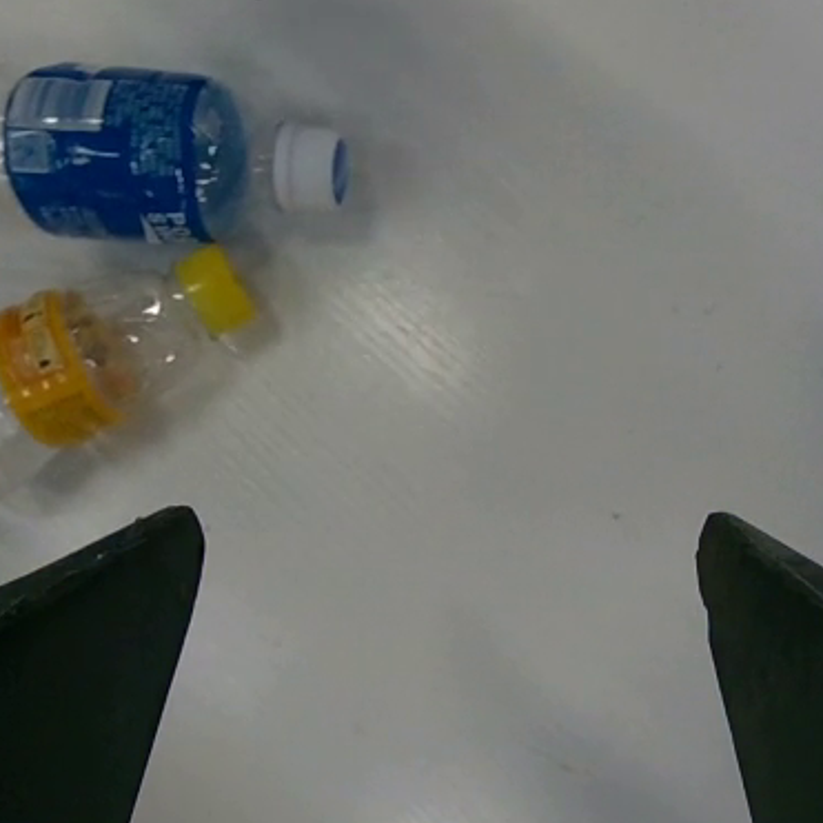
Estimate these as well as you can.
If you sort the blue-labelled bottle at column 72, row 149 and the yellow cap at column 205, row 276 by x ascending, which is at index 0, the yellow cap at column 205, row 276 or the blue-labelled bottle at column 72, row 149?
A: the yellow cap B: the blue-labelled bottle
B
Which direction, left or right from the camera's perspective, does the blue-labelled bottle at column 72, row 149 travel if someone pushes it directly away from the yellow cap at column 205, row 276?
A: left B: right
A
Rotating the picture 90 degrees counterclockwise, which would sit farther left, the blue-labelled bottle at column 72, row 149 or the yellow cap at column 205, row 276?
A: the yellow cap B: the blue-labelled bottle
B
